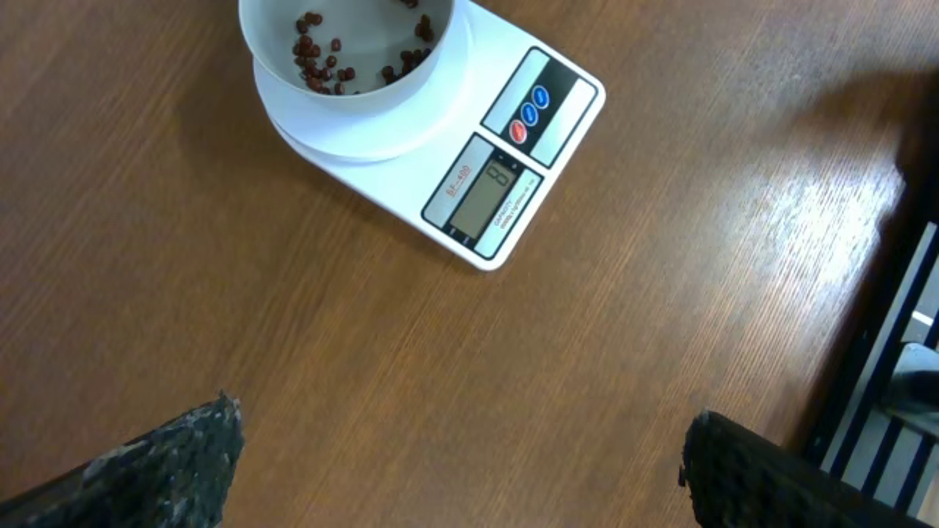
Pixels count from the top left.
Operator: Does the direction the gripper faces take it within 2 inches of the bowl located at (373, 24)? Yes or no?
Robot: no
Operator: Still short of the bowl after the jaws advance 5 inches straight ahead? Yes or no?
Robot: yes
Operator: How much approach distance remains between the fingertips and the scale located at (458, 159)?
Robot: 9.5 inches
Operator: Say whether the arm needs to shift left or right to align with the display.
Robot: right
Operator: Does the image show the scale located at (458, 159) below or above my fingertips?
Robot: above
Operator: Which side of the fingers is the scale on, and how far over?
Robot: 0.3 inches to the left
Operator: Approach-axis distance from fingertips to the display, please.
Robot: 9.3 inches
